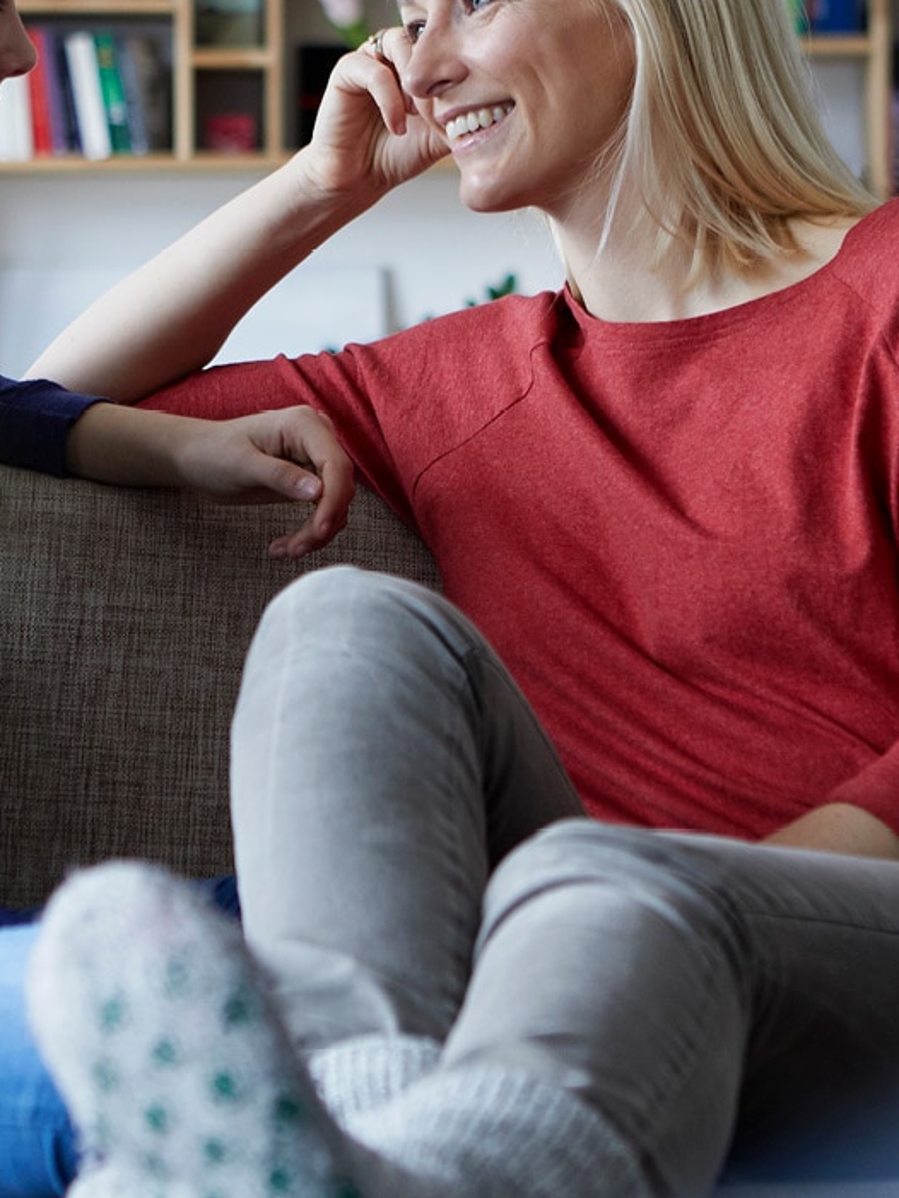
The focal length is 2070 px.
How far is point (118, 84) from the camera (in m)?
4.219
